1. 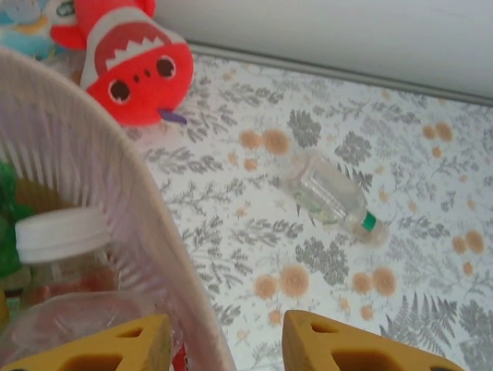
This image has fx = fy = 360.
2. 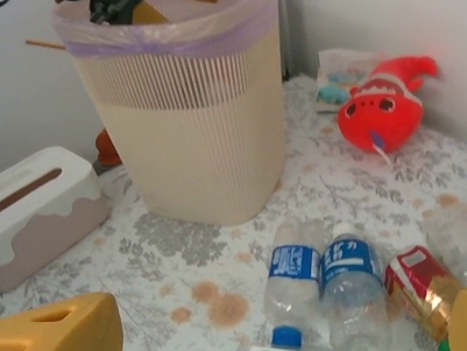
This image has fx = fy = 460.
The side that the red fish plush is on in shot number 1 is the left.
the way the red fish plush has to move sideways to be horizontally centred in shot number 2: left.
